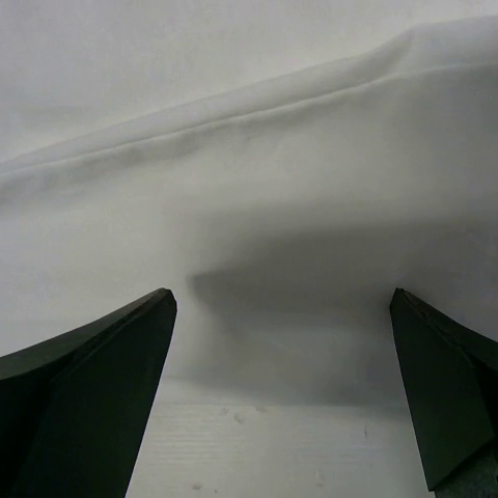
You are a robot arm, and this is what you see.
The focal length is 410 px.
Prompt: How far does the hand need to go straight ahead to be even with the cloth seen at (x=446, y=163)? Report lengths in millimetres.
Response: Looks like 21 millimetres.

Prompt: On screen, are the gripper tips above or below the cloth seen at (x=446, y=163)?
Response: In the frame, the gripper tips are below the cloth seen at (x=446, y=163).

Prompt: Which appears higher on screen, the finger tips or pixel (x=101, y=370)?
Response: In the shot, the finger tips appear higher than pixel (x=101, y=370).

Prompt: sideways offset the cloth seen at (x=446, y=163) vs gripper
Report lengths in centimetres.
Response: 5.2 centimetres right, roughly.

